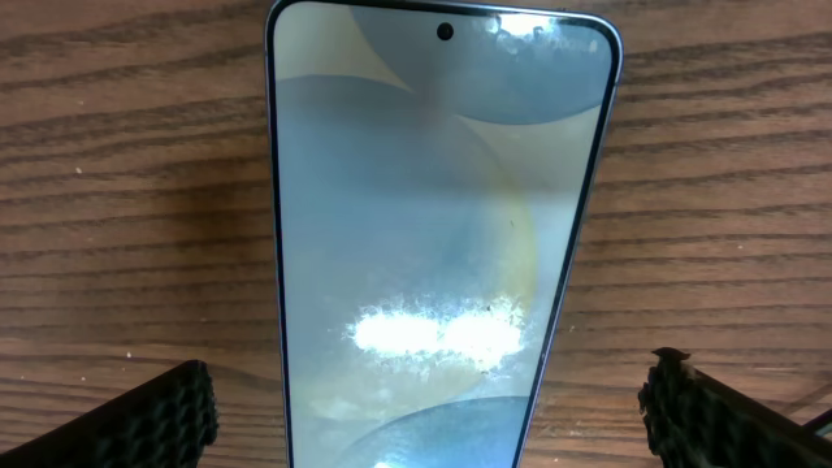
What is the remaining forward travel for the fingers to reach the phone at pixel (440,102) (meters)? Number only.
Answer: 0.027
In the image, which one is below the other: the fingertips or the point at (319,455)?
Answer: The point at (319,455)
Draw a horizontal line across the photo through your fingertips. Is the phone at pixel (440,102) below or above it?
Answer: Above
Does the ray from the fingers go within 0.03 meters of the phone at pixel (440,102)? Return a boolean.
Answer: False
